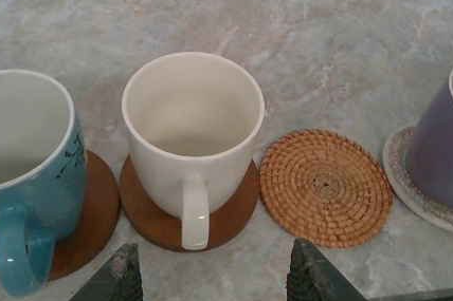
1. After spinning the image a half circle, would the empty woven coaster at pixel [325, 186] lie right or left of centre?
Left.
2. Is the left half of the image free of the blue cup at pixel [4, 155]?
No.
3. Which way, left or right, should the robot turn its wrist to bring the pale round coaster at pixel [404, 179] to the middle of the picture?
Right.
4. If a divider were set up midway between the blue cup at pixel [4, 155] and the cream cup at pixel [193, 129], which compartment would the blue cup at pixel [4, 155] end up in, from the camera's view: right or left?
Left.
